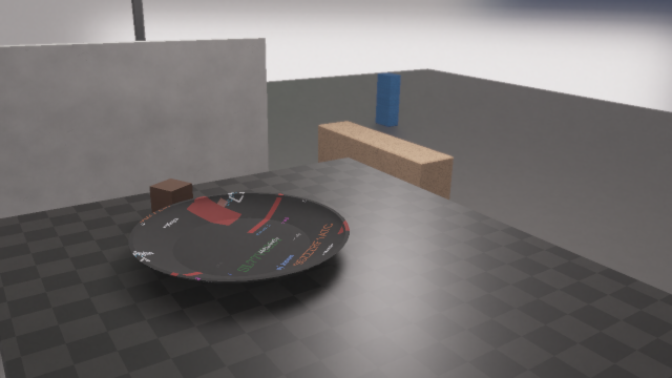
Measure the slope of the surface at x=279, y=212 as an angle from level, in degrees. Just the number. 21
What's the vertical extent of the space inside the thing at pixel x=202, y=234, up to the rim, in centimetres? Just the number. 1.7
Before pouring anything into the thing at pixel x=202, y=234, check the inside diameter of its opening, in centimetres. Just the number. 21.1
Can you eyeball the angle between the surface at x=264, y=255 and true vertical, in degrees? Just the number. 90
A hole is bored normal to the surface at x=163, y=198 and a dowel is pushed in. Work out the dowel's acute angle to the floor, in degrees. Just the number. 0
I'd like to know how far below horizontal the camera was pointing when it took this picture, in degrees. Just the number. 20
